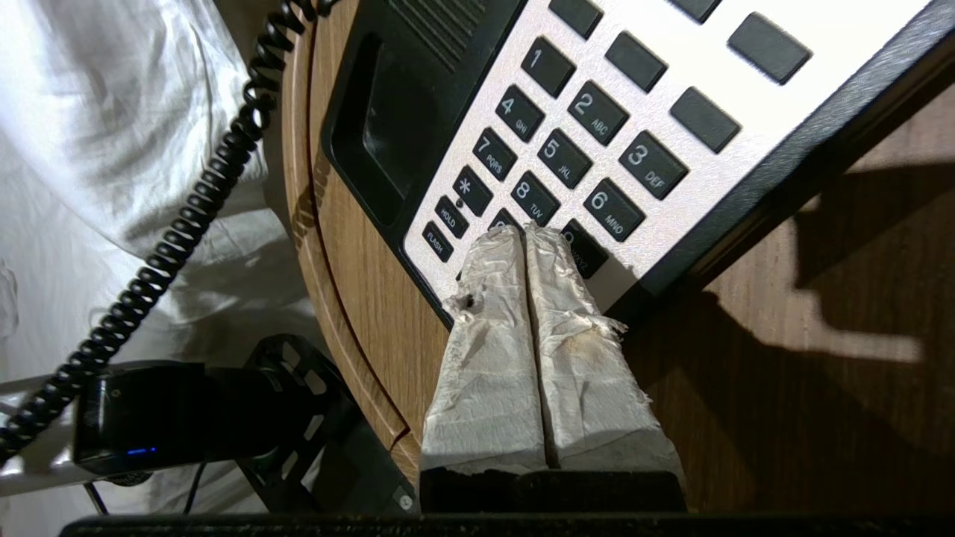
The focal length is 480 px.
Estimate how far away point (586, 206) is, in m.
0.13
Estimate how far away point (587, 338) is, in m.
0.09
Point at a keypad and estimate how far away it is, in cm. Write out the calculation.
Location: (532, 196)
Opposite edges: (518, 181), (551, 216)
Span in pixels = √((551 - 518)² + (216 - 181)²) = 48 px
True span ≈ 1.5 cm
Distance = focal length × true span / span in pixels = 480 × 1.5 / 48 = 15.0 cm
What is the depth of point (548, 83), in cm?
12.8
